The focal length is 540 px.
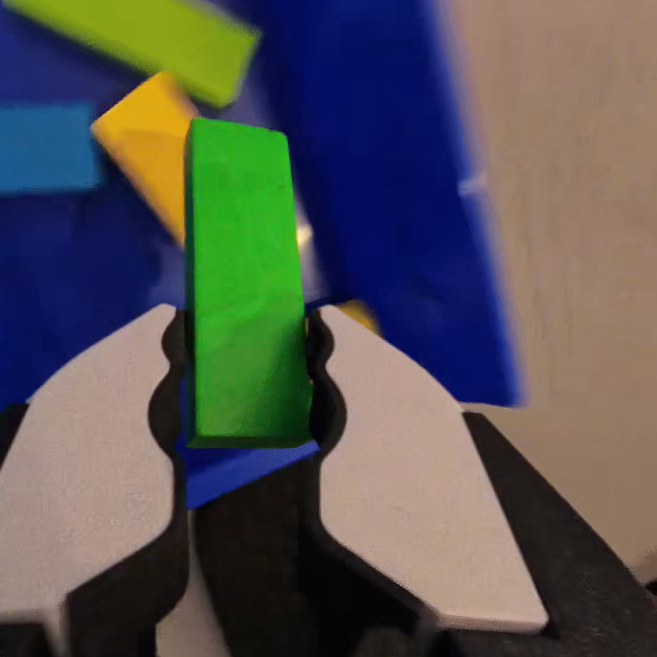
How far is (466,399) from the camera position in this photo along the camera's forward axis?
0.225 m

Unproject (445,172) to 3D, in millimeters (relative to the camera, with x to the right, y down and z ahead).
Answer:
(35, -48, 181)

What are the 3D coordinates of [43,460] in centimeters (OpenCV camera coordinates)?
(-4.4, 2.0, 7.6)

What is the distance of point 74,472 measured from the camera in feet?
0.246

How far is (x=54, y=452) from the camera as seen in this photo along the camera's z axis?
7.8cm

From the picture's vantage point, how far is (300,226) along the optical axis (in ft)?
0.860

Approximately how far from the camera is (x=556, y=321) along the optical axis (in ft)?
1.071

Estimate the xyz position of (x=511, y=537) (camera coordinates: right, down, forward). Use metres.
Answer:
(0.024, 0.028, 0.076)

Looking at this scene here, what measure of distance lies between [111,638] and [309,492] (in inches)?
1.29

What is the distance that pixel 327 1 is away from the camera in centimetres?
19.7

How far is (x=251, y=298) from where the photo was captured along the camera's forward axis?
13.4cm

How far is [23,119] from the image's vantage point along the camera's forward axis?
18.6cm

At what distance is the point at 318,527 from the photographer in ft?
0.238
